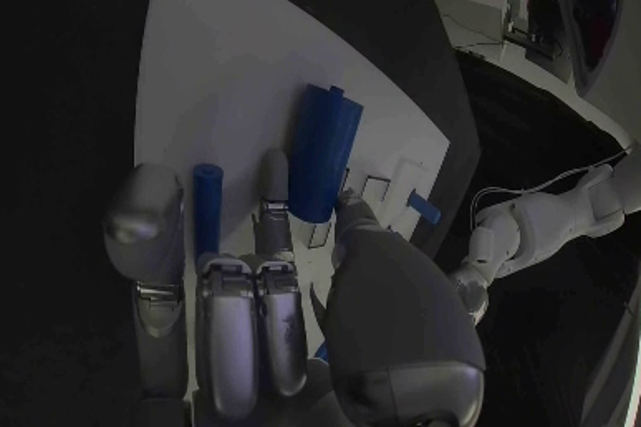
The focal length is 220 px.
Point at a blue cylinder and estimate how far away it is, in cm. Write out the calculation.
Position in the image: (328, 121)
Endpoints: (291, 146), (347, 162)
Size in the image = sqrt((347 - 291)^2 + (162 - 146)^2) = 58 px
Physical size ≈ 3.1 cm
Depth = focal length * physical size / size in the image = 220 * 3.1 / 58 = 11.8 cm
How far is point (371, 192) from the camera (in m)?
0.180
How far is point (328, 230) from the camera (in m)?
0.180
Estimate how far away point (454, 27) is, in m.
0.974
